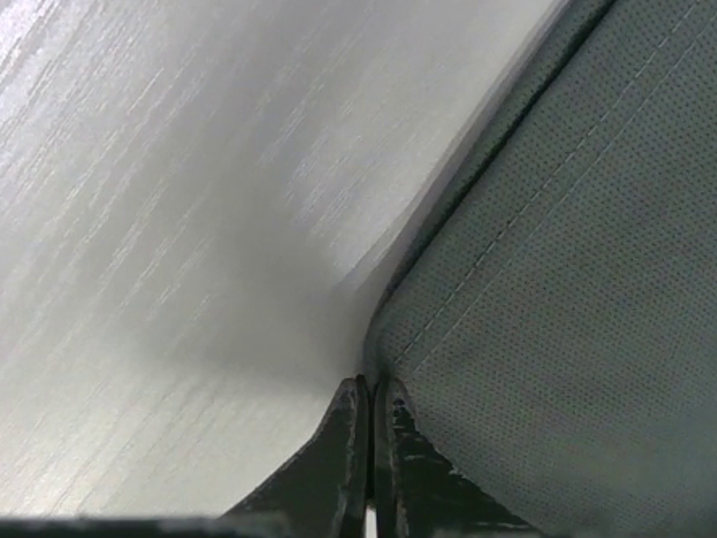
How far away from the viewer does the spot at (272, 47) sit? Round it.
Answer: 0.12 m.
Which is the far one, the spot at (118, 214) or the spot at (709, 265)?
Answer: The spot at (709, 265).
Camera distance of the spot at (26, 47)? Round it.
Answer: 0.11 m.
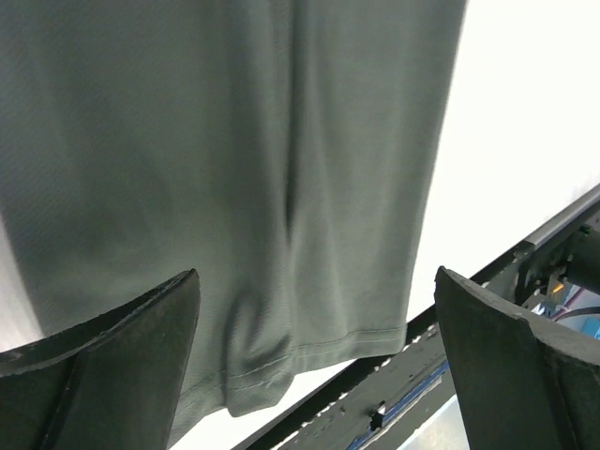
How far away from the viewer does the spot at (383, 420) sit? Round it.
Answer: 0.32 m.
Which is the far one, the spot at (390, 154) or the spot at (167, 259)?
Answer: The spot at (390, 154).
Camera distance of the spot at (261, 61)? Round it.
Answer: 0.15 m.
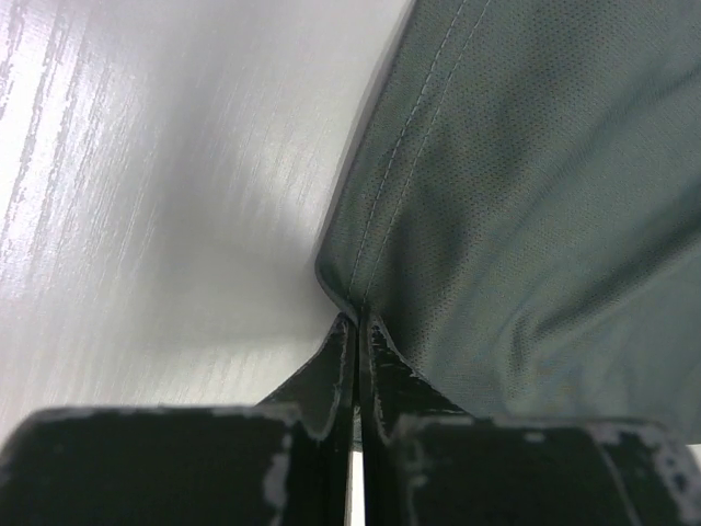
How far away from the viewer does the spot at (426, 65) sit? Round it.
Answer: 0.13 m.
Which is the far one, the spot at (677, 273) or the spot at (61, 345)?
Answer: The spot at (677, 273).
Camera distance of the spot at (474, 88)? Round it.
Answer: 0.14 m.
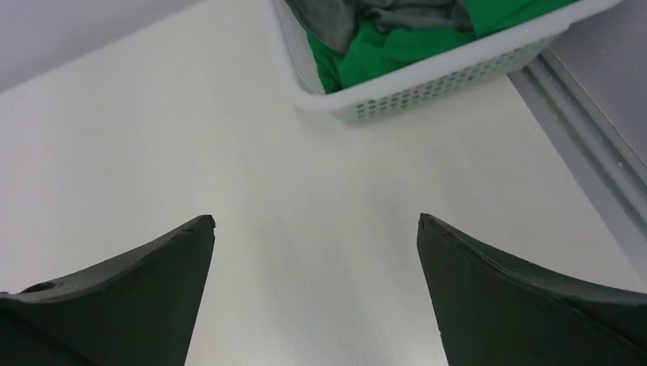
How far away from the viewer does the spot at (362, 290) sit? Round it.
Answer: 0.31 m.
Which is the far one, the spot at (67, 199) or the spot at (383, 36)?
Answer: The spot at (67, 199).
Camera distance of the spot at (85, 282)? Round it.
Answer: 0.08 m.
